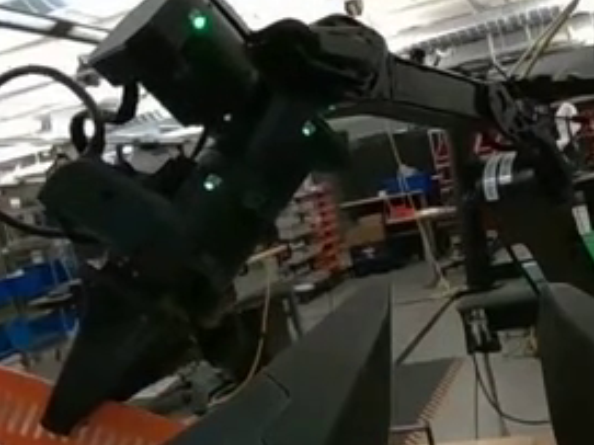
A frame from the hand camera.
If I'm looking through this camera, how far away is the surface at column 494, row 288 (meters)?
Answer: Somewhere near 1.236 m.
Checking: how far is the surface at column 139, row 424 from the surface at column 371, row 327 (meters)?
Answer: approx 0.283 m
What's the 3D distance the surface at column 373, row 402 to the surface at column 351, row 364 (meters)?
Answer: It comes to 0.008 m.
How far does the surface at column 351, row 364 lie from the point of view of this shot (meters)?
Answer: The camera is 0.077 m from the surface at column 351, row 364.
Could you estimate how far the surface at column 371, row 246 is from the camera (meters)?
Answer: Looks like 5.363 m.
